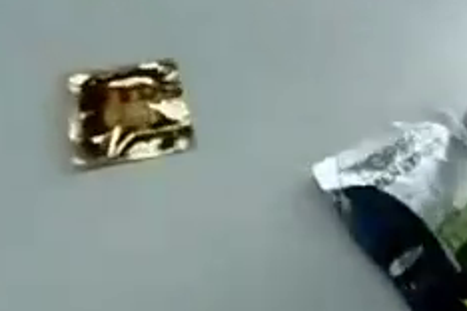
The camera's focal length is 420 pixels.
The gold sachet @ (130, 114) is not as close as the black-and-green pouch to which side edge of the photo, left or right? right
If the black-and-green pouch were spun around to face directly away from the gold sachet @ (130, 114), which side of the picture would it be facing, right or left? right
